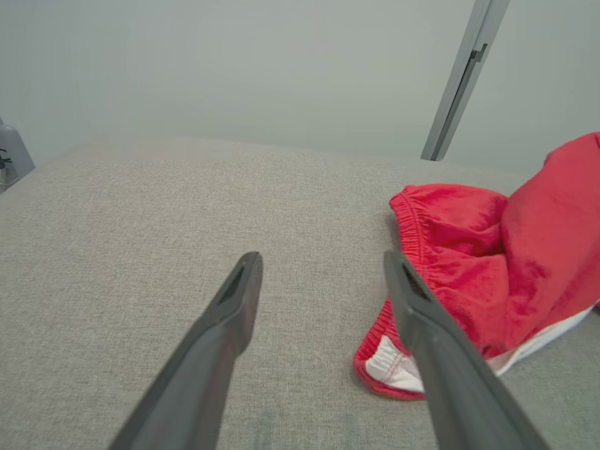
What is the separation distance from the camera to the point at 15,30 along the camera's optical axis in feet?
1.961

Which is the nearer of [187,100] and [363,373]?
[363,373]

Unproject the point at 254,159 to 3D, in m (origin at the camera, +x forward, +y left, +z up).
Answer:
(0.408, 0.058, 0.085)

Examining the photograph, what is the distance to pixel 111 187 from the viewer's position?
0.336 metres

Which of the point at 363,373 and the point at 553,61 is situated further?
the point at 553,61

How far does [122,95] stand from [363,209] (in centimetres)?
61.2

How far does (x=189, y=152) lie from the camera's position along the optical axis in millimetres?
411

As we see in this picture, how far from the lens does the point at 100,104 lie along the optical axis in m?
0.685

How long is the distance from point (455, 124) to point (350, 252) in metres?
0.612

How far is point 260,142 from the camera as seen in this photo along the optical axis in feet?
2.410

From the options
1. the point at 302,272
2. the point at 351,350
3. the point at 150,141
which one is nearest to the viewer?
the point at 351,350

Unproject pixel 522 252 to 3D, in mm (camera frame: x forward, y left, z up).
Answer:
(195, -153, -19)

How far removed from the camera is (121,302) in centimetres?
21.9

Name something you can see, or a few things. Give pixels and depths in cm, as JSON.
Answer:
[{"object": "grey cushion", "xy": [119, 219], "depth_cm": 29.2}]

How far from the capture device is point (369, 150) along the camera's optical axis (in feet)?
2.436

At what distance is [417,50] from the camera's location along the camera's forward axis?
0.612 meters

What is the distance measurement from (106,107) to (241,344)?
775mm

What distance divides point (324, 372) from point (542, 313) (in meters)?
0.142
